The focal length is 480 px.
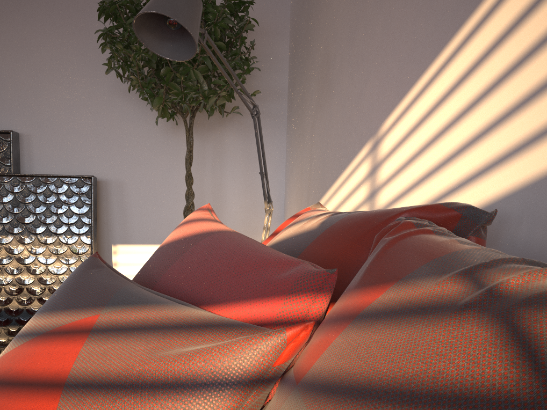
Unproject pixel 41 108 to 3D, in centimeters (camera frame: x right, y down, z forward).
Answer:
(-128, -53, 265)

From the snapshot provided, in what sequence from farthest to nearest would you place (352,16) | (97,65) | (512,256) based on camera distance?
1. (97,65)
2. (352,16)
3. (512,256)

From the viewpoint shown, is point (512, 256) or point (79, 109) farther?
point (79, 109)

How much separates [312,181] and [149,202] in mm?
1095

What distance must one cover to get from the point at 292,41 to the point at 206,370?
2487 millimetres

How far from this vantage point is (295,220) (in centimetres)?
121

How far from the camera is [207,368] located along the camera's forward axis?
50 cm

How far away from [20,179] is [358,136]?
187cm

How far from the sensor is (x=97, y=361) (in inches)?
22.4

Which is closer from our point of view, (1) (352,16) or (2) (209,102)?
(1) (352,16)

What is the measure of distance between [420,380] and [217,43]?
215cm

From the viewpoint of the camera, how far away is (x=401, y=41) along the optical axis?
123 centimetres

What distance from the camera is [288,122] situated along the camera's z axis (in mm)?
2812

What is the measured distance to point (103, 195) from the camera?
8.98 ft

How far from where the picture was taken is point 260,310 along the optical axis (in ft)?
2.12

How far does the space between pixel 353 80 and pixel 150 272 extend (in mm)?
994

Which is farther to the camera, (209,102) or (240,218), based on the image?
(240,218)

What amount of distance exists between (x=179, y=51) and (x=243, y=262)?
0.99m

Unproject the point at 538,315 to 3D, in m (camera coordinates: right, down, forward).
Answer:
(0.18, 0.08, 0.33)

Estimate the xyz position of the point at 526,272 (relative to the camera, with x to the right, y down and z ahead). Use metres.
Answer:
(0.21, 0.06, 0.39)

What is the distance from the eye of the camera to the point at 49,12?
8.62 feet

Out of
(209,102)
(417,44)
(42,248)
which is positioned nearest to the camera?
(417,44)

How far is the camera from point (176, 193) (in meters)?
2.80
